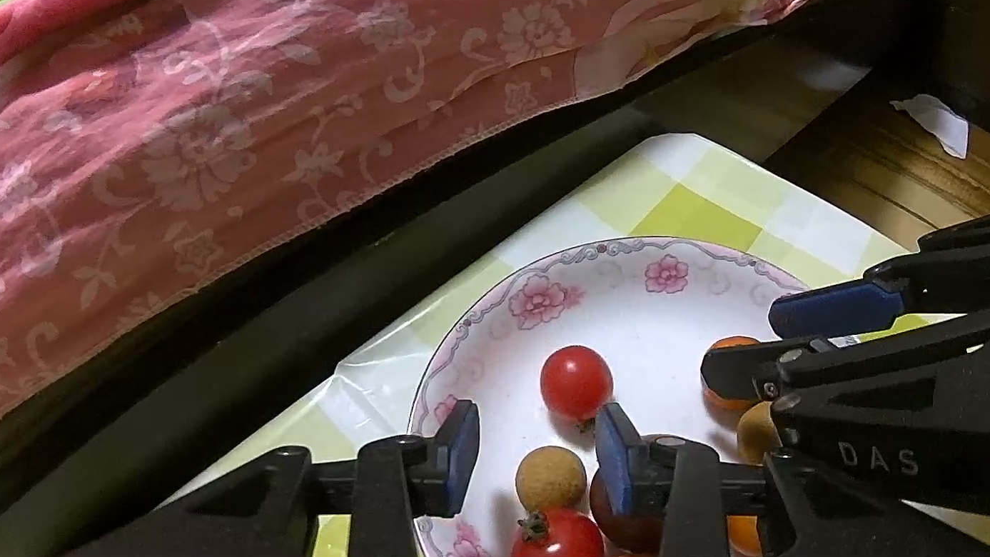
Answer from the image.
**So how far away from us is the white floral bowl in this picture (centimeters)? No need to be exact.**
23

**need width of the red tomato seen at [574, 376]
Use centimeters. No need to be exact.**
3

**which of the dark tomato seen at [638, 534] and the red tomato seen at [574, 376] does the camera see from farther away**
red tomato

